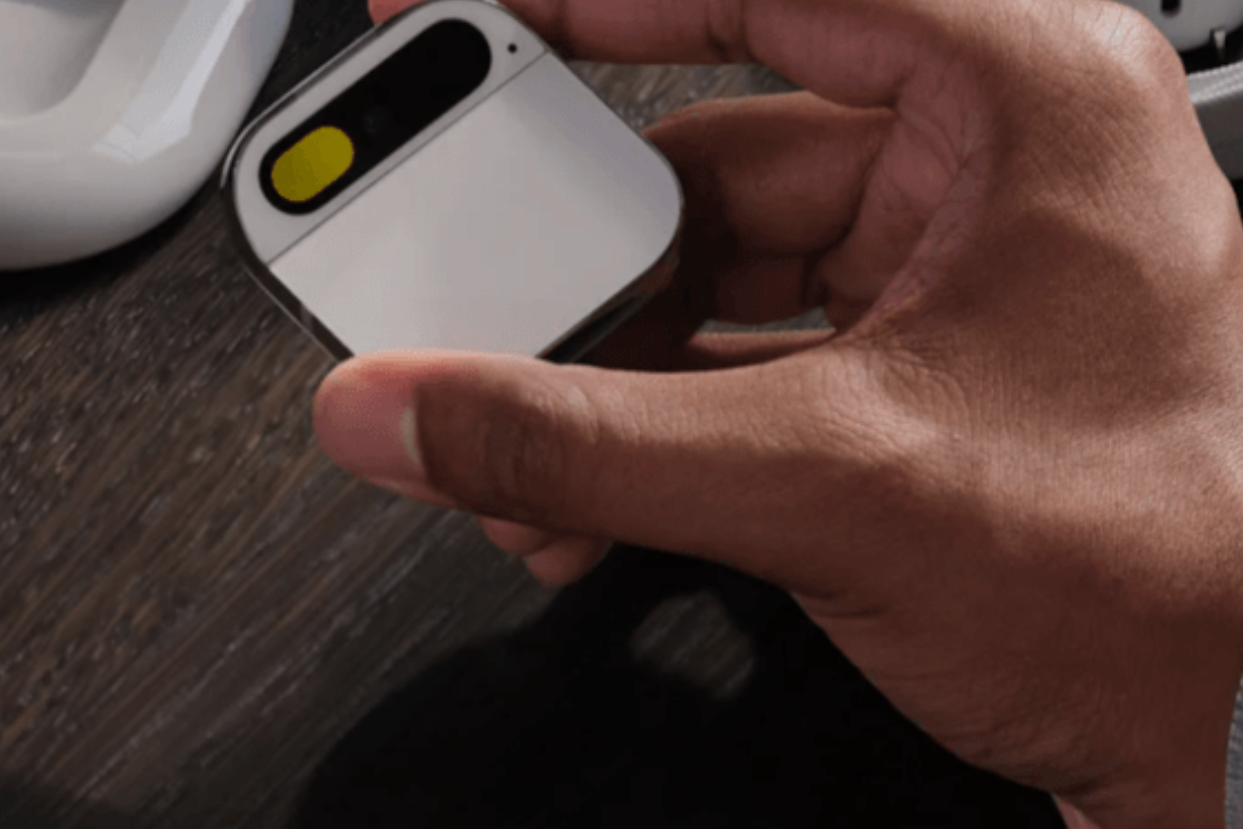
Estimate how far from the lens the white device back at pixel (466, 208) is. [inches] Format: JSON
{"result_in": 13.2}
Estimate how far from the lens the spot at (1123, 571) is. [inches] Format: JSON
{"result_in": 12.0}
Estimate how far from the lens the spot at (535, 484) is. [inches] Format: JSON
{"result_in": 11.8}
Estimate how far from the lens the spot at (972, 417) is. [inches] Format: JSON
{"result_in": 12.0}
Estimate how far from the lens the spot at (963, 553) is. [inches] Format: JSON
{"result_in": 11.9}
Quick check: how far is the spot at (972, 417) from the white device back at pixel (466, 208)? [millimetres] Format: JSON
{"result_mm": 61}
